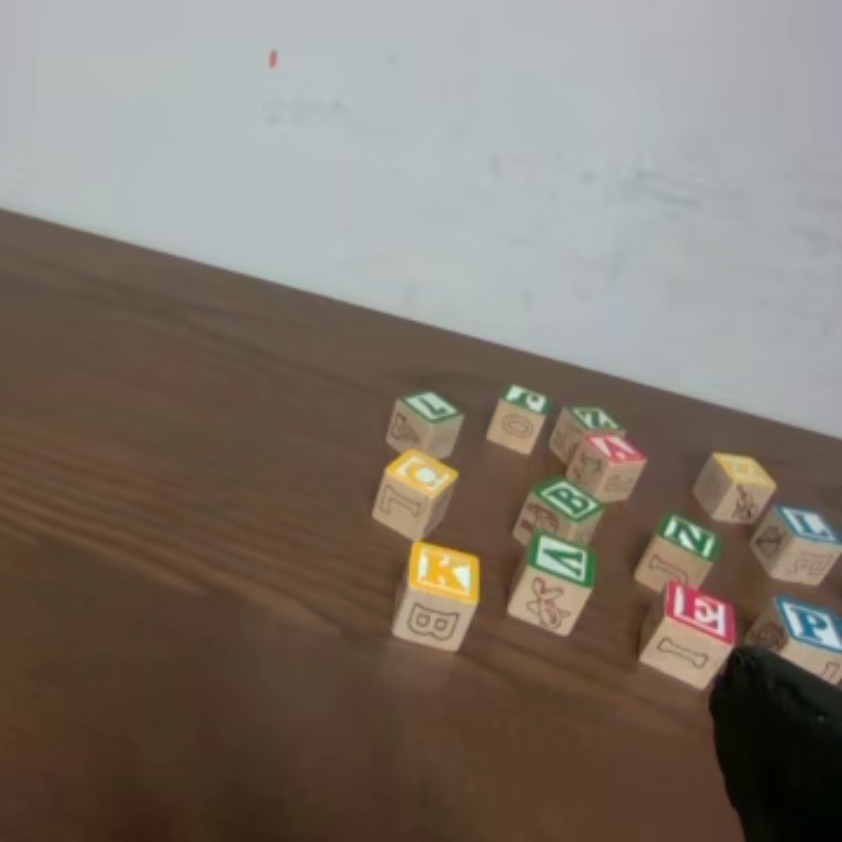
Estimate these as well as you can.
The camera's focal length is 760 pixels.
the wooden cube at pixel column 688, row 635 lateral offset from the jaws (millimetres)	right 151
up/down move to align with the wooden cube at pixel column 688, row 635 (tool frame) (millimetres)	down 155
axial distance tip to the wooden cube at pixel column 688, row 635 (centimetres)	18
